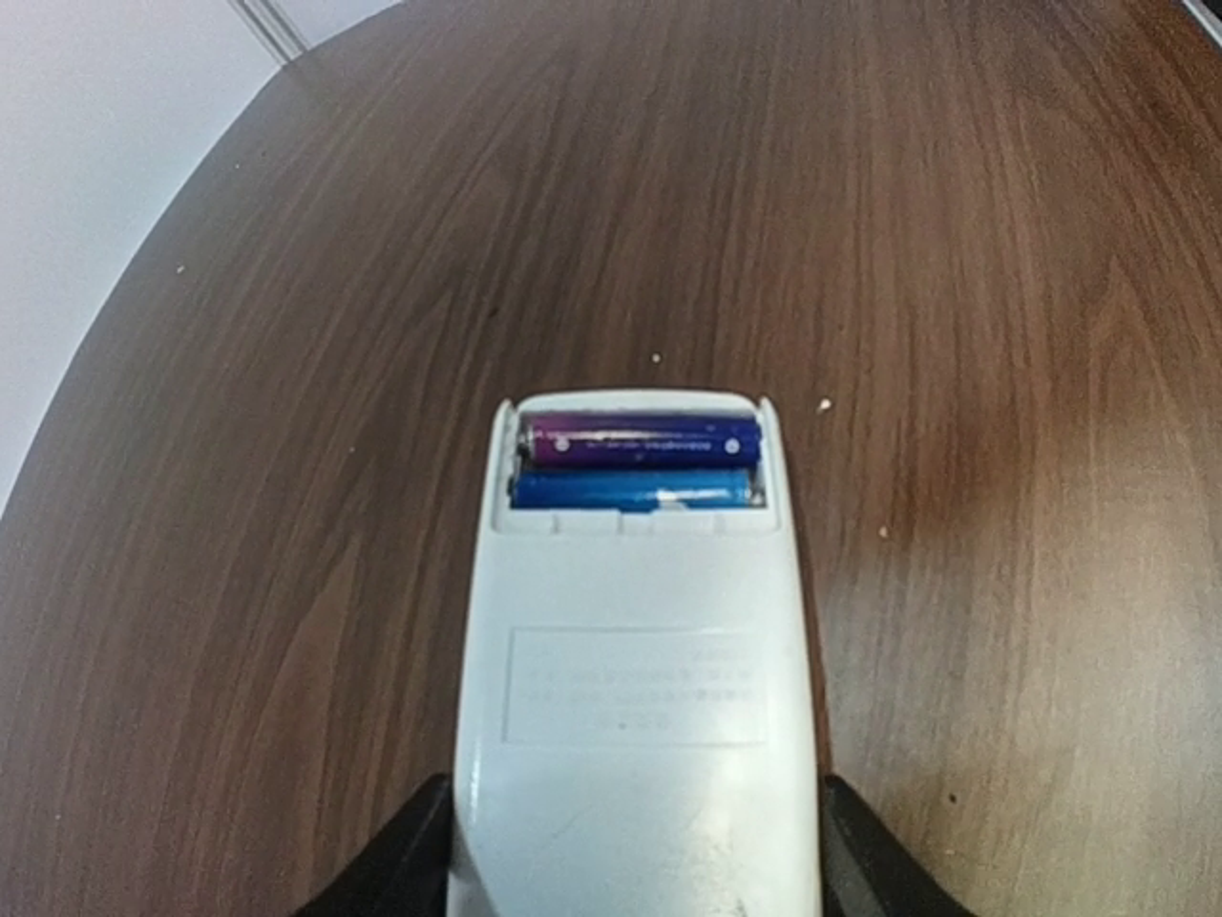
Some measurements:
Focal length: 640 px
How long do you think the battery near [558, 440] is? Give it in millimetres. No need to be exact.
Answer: 41 millimetres
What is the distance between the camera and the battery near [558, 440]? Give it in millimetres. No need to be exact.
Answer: 111 millimetres
